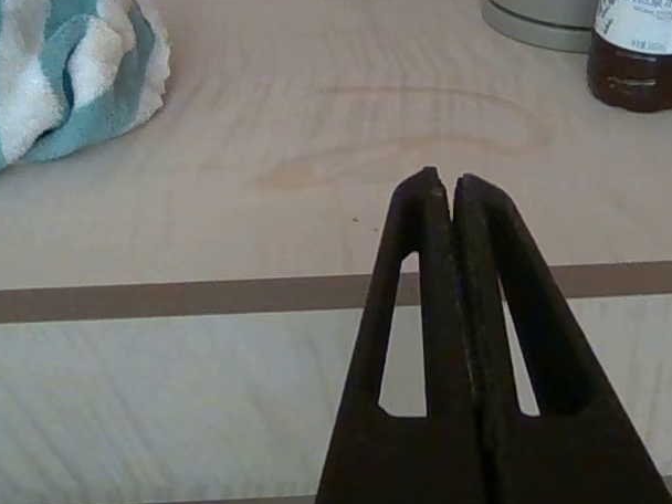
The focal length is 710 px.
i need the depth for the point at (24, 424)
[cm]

Maybe 35.8 cm.

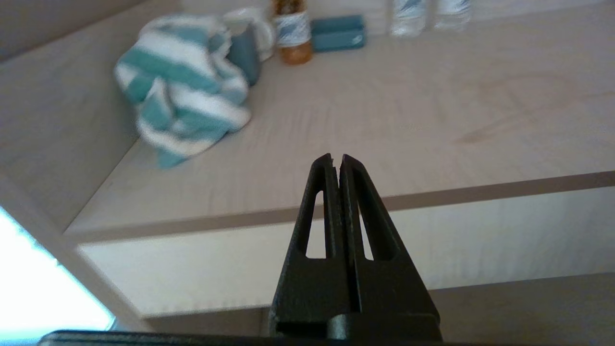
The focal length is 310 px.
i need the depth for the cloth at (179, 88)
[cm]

Maybe 39.4 cm.

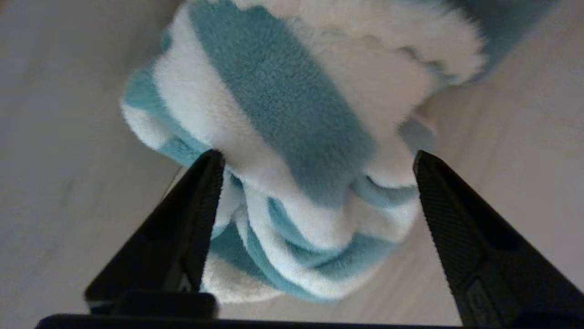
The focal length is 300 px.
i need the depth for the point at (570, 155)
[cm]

Maybe 18.8 cm.

